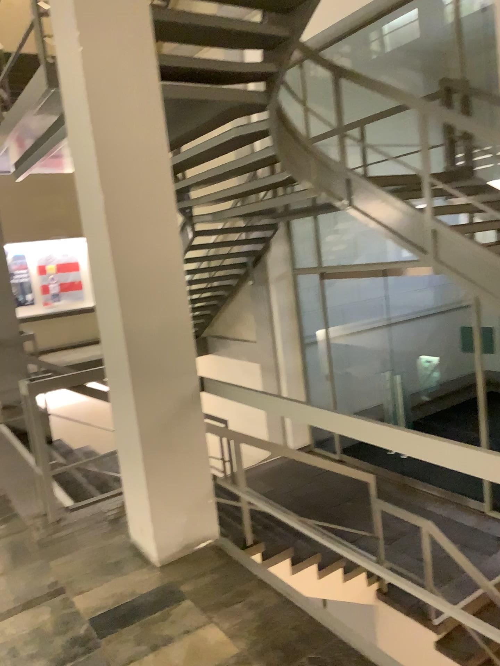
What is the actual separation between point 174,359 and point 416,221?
7.56 ft

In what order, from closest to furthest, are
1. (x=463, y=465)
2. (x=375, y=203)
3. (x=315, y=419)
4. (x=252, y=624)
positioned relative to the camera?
(x=463, y=465) < (x=315, y=419) < (x=252, y=624) < (x=375, y=203)

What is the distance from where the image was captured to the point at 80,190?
2650mm

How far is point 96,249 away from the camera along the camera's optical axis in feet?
8.62

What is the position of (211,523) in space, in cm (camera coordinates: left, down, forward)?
(21, 108, 305)

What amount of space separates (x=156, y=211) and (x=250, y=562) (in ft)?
5.88

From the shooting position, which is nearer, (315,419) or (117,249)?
(315,419)

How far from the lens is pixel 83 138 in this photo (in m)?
2.60

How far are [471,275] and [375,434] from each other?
2.43 meters

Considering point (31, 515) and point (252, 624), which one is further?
point (31, 515)

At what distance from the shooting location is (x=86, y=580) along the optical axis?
108 inches

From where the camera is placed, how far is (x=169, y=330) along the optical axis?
9.22ft

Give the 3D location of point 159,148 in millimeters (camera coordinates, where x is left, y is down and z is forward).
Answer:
(446, -880, 2770)

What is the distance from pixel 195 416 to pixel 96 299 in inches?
31.5

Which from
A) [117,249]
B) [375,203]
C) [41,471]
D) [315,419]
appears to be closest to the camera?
[315,419]

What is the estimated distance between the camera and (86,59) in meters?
2.52

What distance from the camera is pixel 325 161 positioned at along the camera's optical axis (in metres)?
4.89

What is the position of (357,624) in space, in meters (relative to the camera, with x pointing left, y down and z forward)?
(-0.43, 1.19, 2.23)

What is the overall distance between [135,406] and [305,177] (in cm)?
290

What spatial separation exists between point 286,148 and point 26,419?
3004 mm

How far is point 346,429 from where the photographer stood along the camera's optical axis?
6.29 feet

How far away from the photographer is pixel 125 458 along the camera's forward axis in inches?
112

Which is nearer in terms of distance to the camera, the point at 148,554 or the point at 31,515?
the point at 148,554
